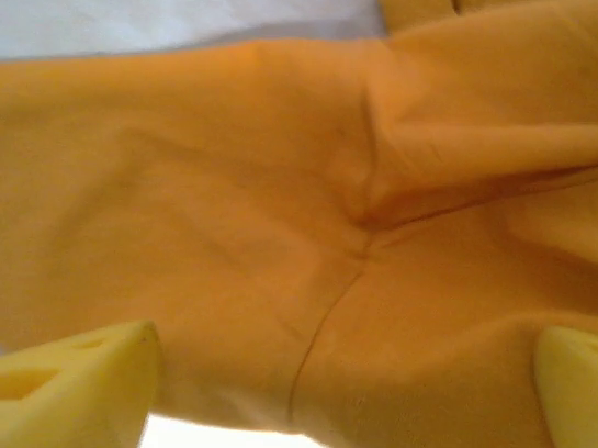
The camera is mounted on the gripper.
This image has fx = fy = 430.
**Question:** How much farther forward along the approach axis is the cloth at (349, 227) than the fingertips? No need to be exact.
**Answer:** ~6 cm

